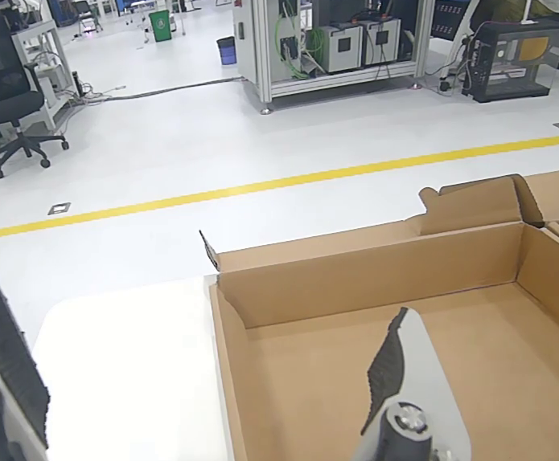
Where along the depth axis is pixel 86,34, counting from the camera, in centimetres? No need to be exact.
It's roughly 582 cm from the lens.
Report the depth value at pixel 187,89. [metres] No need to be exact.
It's 3.83 m away.
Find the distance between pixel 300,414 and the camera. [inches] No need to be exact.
About 12 in from the camera.
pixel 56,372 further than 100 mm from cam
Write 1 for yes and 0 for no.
1
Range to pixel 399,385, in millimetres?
Pixel 399,385 sits about 100 mm away.
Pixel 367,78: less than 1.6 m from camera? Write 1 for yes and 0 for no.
0
